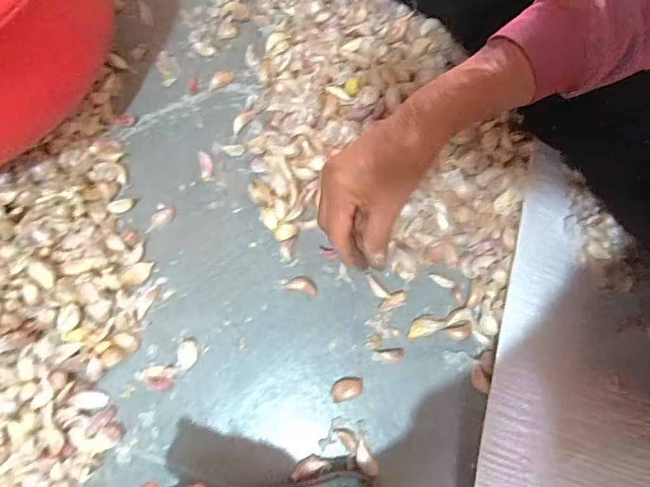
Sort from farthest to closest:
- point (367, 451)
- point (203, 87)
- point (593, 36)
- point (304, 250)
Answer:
point (203, 87) > point (304, 250) > point (367, 451) > point (593, 36)

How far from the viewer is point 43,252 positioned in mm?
420

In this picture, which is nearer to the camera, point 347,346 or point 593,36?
point 593,36

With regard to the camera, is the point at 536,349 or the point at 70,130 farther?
the point at 70,130

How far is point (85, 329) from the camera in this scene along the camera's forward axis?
1.373 feet

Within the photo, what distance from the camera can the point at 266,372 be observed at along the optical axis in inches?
16.54

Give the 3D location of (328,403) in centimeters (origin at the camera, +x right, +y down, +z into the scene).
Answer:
(0.3, 14.8, 41.1)

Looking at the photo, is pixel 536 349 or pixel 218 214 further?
pixel 218 214

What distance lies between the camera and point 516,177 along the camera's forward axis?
16.62 inches

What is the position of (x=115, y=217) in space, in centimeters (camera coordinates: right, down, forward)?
(-21.4, -2.6, 45.8)

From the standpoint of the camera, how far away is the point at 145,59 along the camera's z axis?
50.2 centimetres

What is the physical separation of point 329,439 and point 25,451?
26.2cm

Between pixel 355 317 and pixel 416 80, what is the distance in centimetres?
24.2

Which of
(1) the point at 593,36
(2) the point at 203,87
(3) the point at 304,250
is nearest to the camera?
(1) the point at 593,36

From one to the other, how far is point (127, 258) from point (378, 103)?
292 mm

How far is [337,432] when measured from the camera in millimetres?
405

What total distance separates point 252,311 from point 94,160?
0.759 ft

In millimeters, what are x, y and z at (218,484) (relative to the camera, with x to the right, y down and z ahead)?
(-95, 215, 398)

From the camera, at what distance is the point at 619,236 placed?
1.422ft

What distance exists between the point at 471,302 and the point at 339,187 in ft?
0.607

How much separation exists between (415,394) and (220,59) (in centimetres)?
41.2

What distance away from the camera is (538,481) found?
0.381 m

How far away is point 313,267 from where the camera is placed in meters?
0.445
